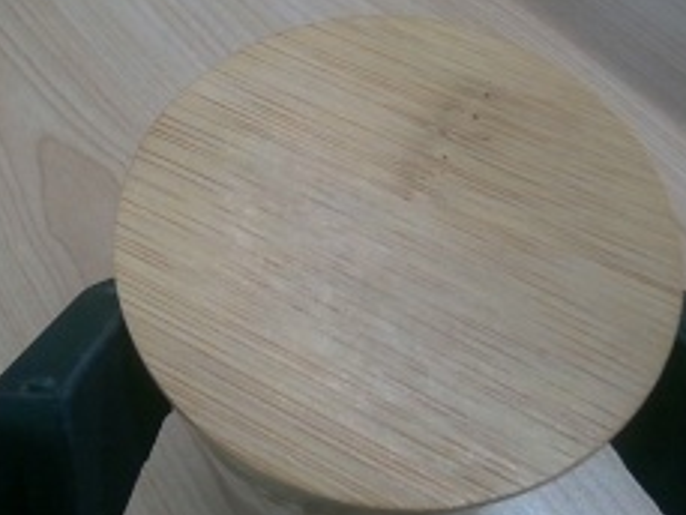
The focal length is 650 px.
Guess how far the round bamboo lid seen at x=390, y=256 is from the lens. [metres] Number only.
0.077

Can you tell how far point x=549, y=223 is from the camera (metres)? Number only.
0.080

From the round bamboo lid seen at x=390, y=256, how far is point x=549, y=223 (metres)? Number only.
0.020

Does point x=187, y=232 fall at a range of less than 0.15m from the camera? Write 1 for yes and 0 for no.
1

